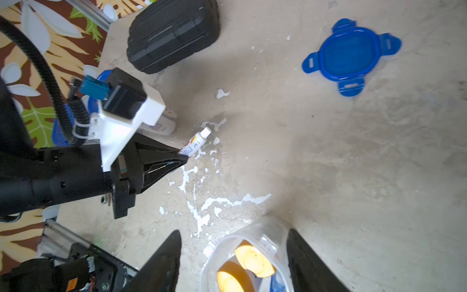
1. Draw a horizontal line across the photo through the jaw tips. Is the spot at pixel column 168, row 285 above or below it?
below
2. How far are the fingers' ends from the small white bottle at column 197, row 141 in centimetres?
~17.0 centimetres
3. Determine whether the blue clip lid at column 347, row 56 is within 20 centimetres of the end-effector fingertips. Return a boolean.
false
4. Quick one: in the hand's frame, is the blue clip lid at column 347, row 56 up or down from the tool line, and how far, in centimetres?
up by 9.0 centimetres
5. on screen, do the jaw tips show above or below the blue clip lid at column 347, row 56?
below
